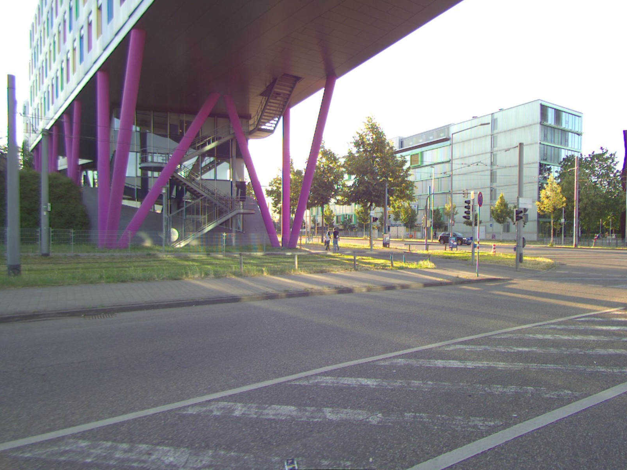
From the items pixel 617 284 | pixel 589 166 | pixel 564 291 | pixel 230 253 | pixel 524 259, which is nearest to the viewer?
pixel 564 291

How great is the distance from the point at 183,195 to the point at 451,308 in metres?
32.2

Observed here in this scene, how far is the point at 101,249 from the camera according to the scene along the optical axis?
22836 millimetres

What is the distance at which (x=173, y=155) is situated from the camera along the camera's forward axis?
29.5m

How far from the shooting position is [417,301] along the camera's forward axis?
28.1 feet

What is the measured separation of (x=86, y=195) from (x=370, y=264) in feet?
93.3

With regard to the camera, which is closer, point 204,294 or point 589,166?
point 204,294

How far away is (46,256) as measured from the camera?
63.9ft

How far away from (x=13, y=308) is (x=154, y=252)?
1512 cm

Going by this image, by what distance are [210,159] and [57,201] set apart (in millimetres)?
13959

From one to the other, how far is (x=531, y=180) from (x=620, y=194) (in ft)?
67.6

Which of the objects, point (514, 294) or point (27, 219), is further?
point (27, 219)

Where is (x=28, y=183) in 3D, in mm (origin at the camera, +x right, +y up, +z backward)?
(-22734, 3951, -32161)

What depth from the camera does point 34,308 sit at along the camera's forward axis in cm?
754

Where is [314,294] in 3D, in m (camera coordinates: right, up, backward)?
(0.04, -1.46, -9.80)

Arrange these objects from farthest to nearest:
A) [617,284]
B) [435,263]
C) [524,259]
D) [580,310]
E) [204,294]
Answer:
[524,259] → [435,263] → [617,284] → [204,294] → [580,310]

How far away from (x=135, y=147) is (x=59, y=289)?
28549mm

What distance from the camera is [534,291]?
1003 centimetres

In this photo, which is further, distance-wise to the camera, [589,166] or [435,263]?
[589,166]

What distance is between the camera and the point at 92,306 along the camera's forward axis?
7987 mm

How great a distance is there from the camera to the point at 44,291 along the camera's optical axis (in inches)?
359

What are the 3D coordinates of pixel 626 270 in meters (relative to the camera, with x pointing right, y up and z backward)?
(13.25, -1.45, -15.62)

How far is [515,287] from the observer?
11238 millimetres
